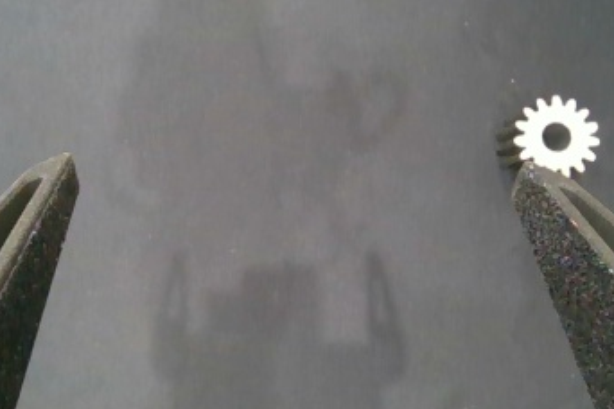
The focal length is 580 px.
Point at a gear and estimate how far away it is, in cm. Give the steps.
Location: (557, 119)
Opposite edges: (514, 124), (598, 144)
Size in the image = √((598 − 514)² + (144 − 124)²) = 86 px
Actual size ≈ 4.3 cm
Distance = focal length × actual size / size in the image = 580 × 4.3 / 86 = 29.0 cm
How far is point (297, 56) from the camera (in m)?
0.327
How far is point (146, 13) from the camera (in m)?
0.331
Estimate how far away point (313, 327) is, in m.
0.312
